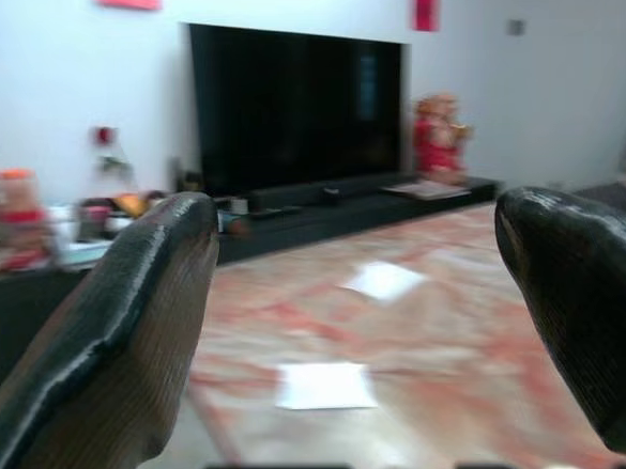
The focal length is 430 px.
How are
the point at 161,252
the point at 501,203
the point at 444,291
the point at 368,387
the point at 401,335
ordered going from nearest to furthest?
the point at 161,252, the point at 501,203, the point at 368,387, the point at 401,335, the point at 444,291

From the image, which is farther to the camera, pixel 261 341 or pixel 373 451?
pixel 261 341

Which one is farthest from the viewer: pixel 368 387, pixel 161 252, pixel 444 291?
pixel 444 291

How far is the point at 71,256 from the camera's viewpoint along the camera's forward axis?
1046mm

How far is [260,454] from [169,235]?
29.1 cm

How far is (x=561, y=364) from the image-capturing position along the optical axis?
0.267ft

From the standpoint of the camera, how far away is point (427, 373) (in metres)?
0.394

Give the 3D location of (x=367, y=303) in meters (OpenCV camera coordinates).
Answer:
(0.067, 0.085, 0.531)

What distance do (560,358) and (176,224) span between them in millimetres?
75

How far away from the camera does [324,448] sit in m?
0.315

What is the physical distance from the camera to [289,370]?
40.9cm

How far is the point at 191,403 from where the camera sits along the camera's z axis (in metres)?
0.373

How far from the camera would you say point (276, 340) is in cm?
46.1

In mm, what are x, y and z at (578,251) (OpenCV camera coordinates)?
(44, 3, 71)

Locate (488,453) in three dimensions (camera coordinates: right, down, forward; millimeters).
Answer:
(122, 153, 302)

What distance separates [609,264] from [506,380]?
36.1 centimetres

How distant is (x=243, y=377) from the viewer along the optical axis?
40.2 cm

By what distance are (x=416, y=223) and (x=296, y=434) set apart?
24.38 inches

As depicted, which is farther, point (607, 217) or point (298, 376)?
point (298, 376)

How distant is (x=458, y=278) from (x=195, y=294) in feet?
1.812

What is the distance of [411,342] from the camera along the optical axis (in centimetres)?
44.5

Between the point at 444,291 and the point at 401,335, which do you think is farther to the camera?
the point at 444,291
